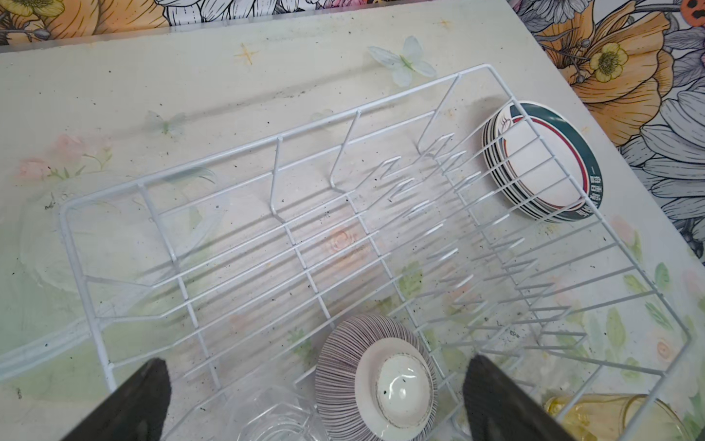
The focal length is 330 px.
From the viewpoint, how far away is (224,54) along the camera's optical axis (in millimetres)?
404

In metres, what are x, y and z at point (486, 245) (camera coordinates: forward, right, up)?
(0.456, 0.172, -0.028)

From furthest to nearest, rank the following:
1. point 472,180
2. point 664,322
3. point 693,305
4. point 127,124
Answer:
point 693,305 > point 664,322 > point 472,180 > point 127,124

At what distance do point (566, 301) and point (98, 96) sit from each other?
622mm

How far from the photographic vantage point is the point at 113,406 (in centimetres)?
7.3

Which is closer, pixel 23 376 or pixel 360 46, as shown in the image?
pixel 23 376

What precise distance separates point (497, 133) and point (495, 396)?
17.35 inches

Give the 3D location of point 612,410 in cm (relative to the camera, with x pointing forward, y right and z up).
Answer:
(42.0, 28.7, -19.6)

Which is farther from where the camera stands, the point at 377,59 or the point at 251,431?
the point at 377,59

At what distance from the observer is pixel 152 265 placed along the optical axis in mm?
302

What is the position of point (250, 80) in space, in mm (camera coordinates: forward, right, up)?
(406, -135, 173)

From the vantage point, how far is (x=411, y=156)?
46.1 cm

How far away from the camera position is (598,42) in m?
0.653

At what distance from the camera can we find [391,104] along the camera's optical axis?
18.89 inches

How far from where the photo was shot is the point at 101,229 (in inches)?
11.59

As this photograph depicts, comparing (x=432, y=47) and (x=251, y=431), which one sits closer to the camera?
(x=251, y=431)

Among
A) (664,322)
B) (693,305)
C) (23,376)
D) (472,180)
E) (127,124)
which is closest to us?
(23,376)

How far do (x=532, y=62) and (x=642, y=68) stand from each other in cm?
17.5

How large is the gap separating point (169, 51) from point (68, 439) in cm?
43.0

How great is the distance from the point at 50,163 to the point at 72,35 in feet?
0.586

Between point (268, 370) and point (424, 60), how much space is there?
48.1cm

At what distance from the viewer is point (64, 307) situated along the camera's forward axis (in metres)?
0.267

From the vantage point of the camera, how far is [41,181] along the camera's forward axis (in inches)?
11.27
